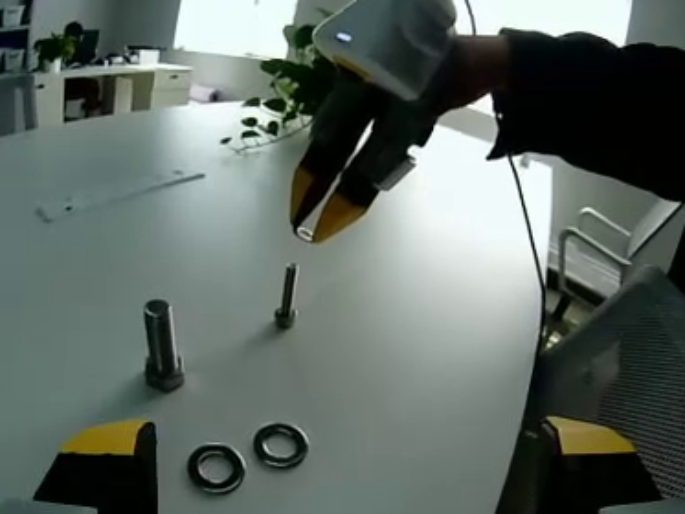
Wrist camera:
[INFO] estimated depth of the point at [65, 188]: 50 cm
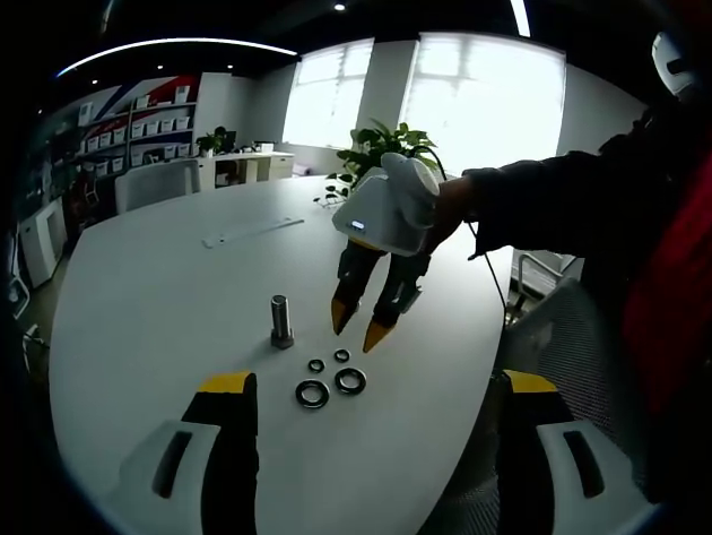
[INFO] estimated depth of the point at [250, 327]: 30 cm
